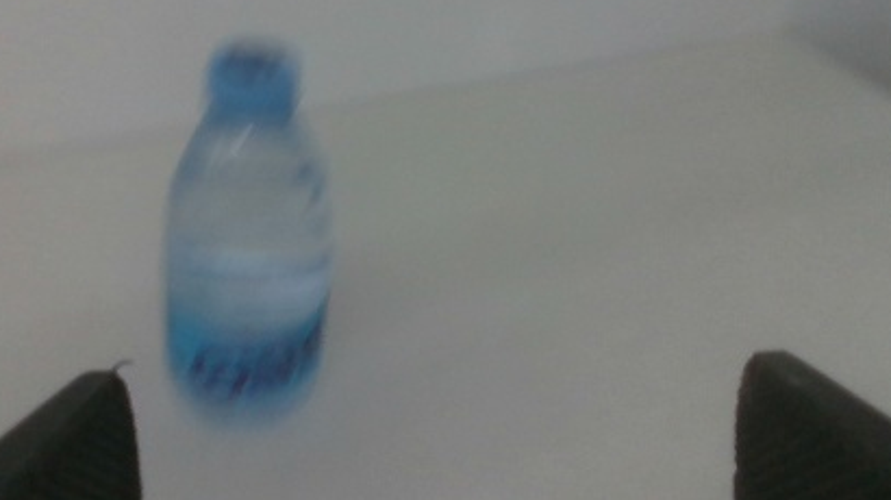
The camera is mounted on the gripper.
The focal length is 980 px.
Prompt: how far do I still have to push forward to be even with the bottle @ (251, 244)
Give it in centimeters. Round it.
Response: ~23 cm

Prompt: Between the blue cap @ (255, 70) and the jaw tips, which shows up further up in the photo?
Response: the blue cap @ (255, 70)

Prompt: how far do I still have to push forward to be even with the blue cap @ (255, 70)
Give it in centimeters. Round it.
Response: ~23 cm

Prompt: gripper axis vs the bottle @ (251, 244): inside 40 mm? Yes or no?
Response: no

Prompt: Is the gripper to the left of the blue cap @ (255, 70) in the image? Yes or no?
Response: no

